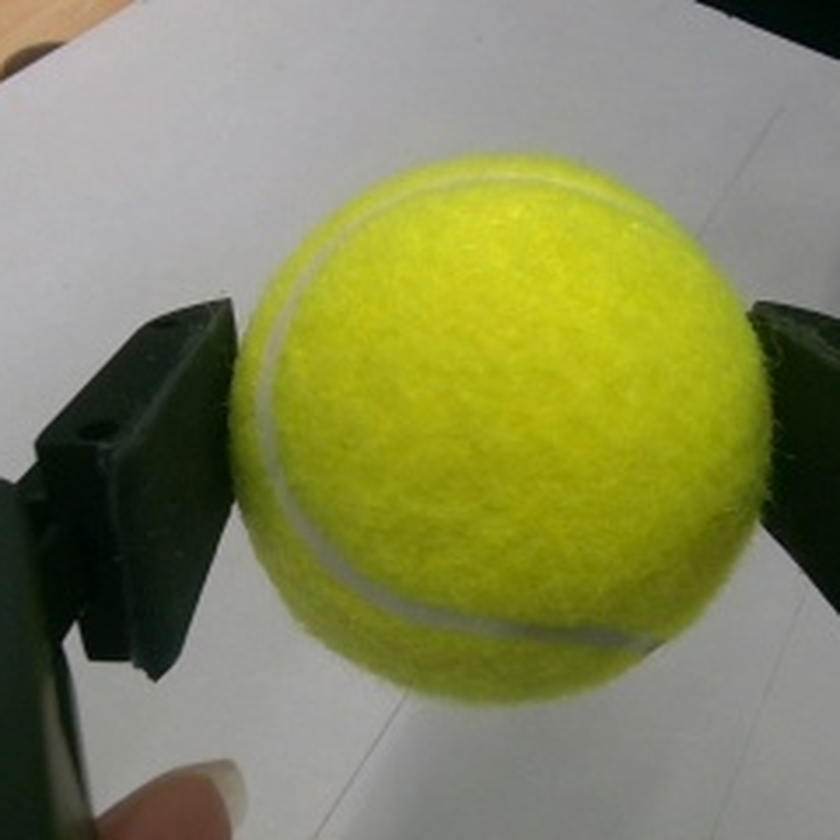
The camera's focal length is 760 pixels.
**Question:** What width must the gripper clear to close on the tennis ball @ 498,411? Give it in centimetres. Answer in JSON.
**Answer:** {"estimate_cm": 6.6}

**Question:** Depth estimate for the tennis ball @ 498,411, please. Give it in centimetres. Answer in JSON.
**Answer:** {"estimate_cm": 8.2}

